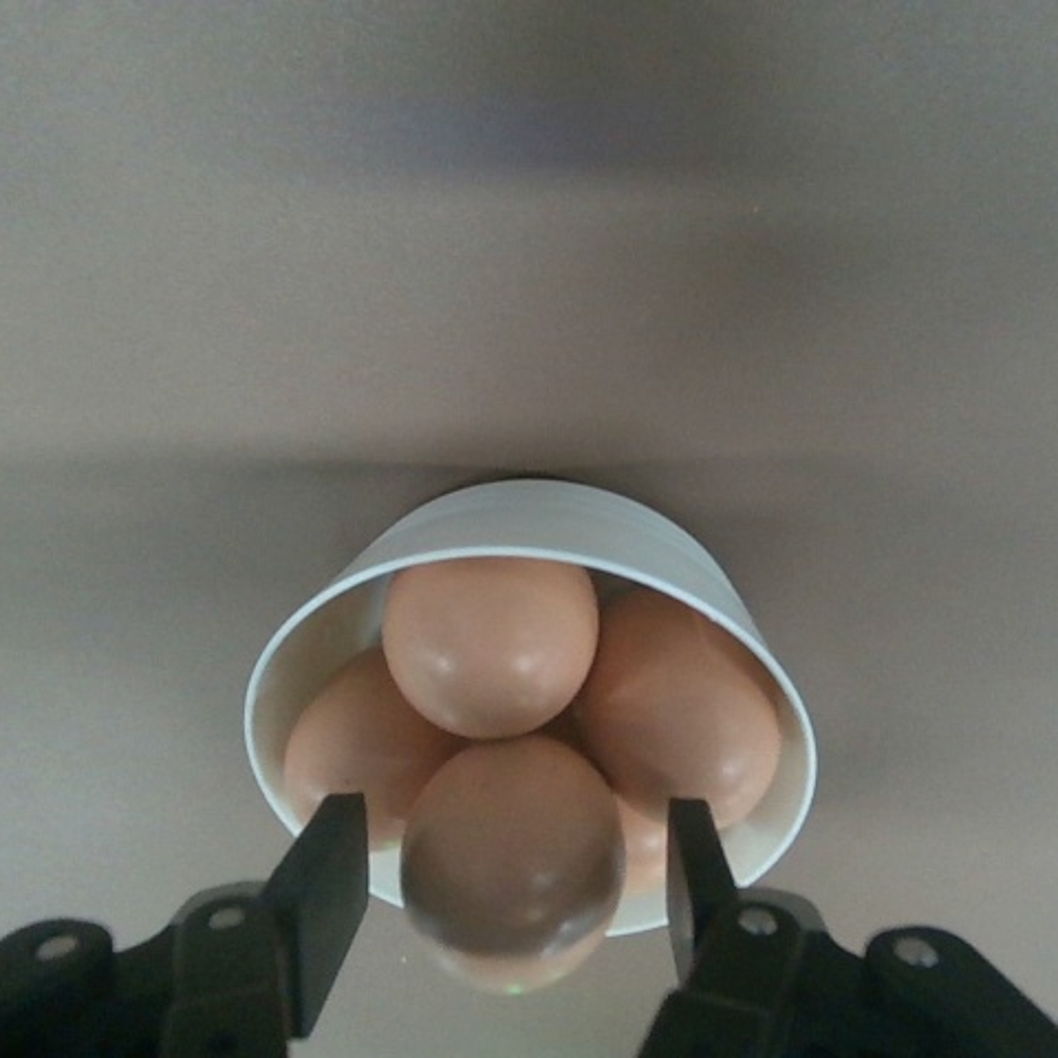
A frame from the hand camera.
gripper aperture needed for the top egg in cm?
4.2 centimeters.

I want to know how far the bowl is from the camera. Measure in cm.
17.1 centimeters.

Say the depth of the top egg. Measure in cm.
14.7 centimeters.

